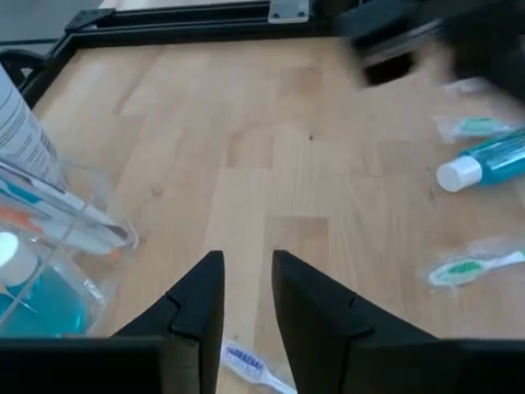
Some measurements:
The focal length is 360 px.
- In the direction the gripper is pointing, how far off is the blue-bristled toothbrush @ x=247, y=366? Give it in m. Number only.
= 0.062
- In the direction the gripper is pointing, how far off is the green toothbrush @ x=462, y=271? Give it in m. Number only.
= 0.098
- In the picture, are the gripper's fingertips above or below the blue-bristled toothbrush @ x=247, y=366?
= Above.
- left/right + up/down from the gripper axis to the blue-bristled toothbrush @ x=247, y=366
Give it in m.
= right 0.010 / down 0.103
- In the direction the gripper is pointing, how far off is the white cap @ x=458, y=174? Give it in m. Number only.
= 0.157
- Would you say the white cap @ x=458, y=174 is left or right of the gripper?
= right
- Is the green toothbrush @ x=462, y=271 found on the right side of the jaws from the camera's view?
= Yes.
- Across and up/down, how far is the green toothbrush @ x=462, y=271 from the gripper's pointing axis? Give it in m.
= right 0.148 / down 0.063
